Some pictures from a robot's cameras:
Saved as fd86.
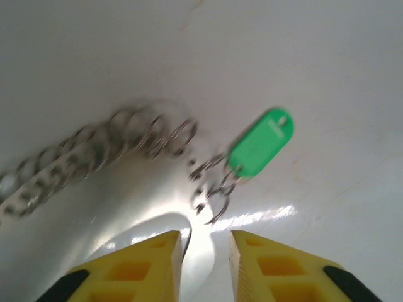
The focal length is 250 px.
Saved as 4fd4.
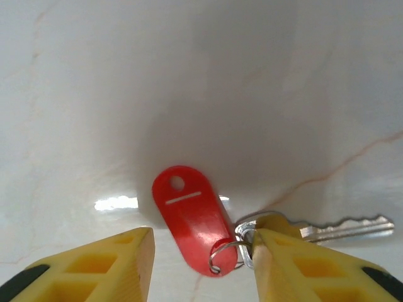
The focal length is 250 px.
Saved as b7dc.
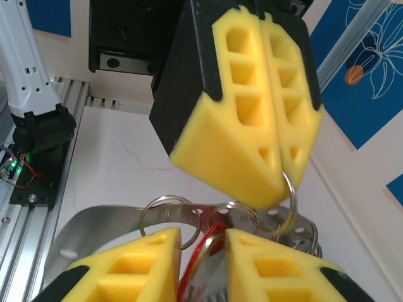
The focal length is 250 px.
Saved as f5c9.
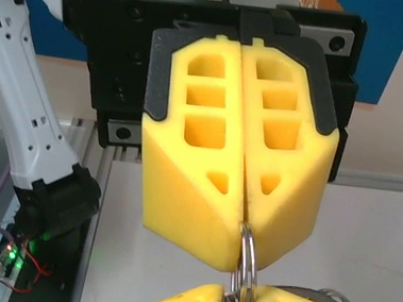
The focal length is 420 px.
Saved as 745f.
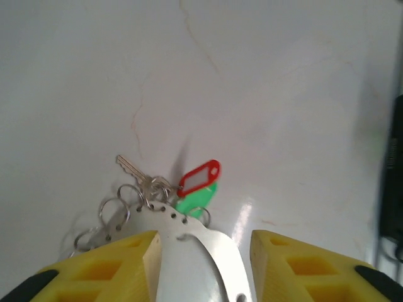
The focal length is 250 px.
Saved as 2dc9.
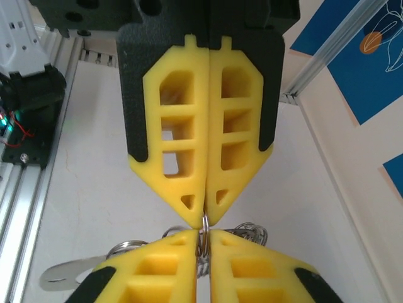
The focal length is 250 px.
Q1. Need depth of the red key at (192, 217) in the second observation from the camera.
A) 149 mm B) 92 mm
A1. B

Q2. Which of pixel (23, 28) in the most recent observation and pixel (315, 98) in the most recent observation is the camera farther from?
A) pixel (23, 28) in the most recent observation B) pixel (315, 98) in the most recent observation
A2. B

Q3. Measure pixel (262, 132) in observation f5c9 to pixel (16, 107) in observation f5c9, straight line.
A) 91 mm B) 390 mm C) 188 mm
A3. B

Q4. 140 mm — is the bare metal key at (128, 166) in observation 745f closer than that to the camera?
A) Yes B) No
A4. B

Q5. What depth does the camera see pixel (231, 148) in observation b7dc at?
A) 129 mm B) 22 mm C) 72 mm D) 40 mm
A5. C

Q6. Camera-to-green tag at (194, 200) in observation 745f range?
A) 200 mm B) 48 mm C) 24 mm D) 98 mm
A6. A

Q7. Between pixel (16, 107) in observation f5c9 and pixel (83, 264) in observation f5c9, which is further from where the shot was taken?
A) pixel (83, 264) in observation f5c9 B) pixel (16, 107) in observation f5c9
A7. A

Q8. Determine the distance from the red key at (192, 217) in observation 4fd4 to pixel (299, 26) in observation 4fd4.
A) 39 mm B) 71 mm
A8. B

